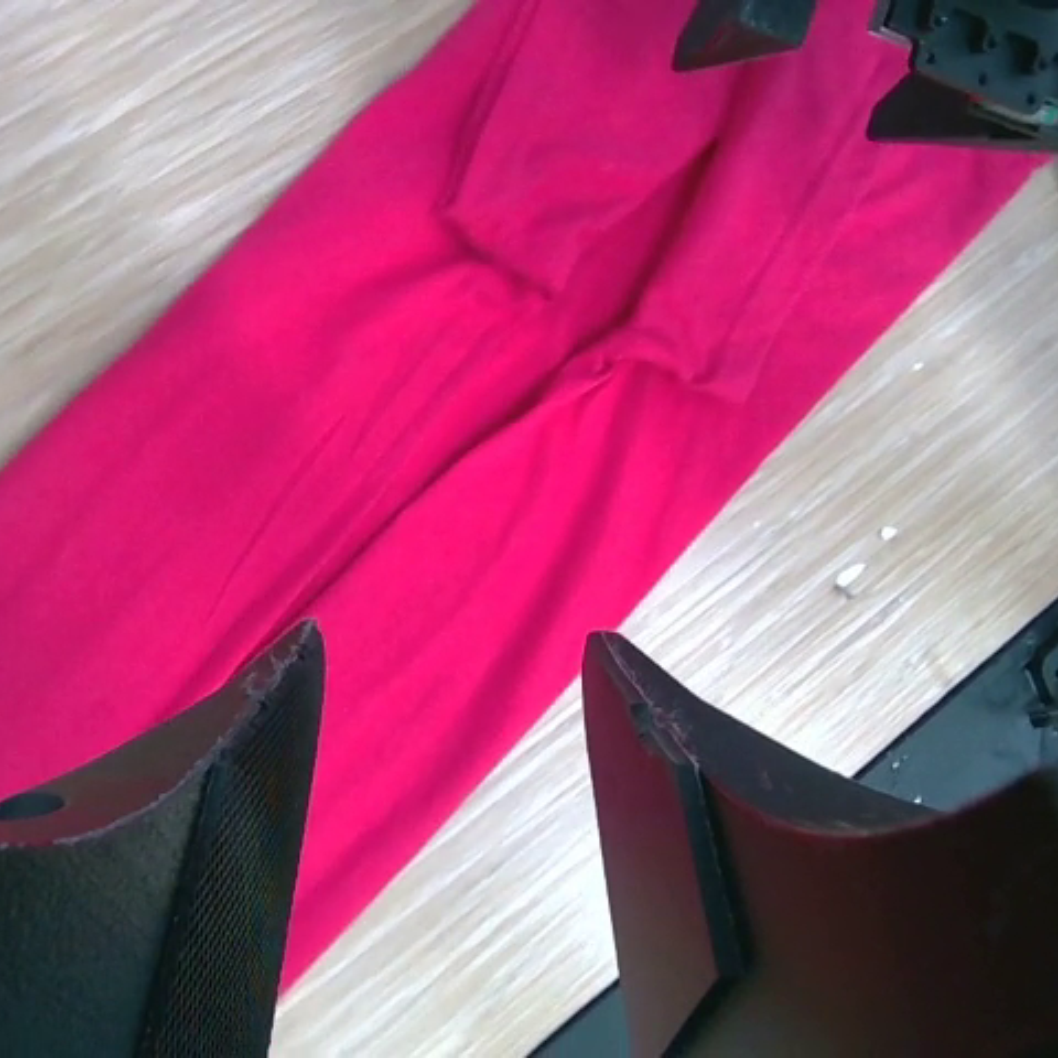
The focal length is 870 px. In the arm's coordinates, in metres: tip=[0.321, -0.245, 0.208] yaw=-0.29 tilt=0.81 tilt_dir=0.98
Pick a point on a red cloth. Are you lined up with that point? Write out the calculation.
Red cloth: at (435, 424)
Where the gripper would land if lowered vertically: (316, 526)
Error right in the picture: about 0.046 m
Error up in the picture: about 0.039 m
Picture right, in the arm's axes = (cos(yaw), sin(yaw)) = (cos(-0.29), sin(-0.29)) = (0.958, -0.286)
Picture up, in the arm's axes = (-sin(yaw), cos(yaw)) = (0.286, 0.958)
Move = error right * picture right + error up * picture up = 0.046 * (0.958, -0.286) + 0.039 * (0.286, 0.958) = (0.055, 0.024) m
New position = tip + move = (0.321, -0.245) + (0.055, 0.024) = (0.376, -0.221) m
Distance to move = sqrt(0.055^2 + 0.024^2) = 0.060 m
Lined up (within 0.02 m)? 0.060 >= 0.02, so no
